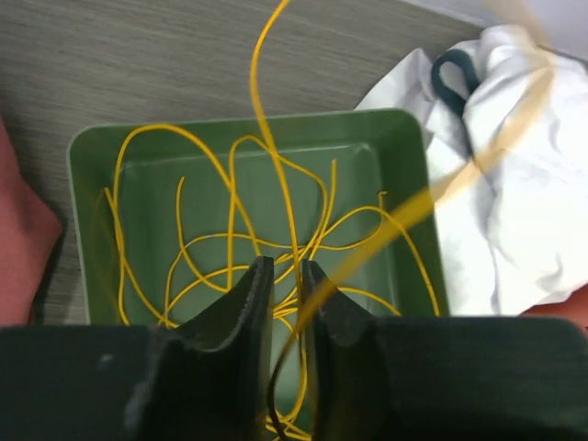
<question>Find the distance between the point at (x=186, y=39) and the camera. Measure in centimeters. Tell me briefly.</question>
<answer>The range from the camera to the point at (x=186, y=39) is 24.1 cm.</answer>
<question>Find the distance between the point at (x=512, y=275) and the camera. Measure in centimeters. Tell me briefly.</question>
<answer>The range from the camera to the point at (x=512, y=275) is 22.3 cm.</answer>
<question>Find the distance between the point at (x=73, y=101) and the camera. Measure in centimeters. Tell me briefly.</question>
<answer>The range from the camera to the point at (x=73, y=101) is 22.2 cm.</answer>
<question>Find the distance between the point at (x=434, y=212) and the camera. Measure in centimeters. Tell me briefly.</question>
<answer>The range from the camera to the point at (x=434, y=212) is 19.7 cm.</answer>
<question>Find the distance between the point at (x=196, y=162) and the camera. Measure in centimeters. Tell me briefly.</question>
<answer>The range from the camera to the point at (x=196, y=162) is 23.1 cm.</answer>
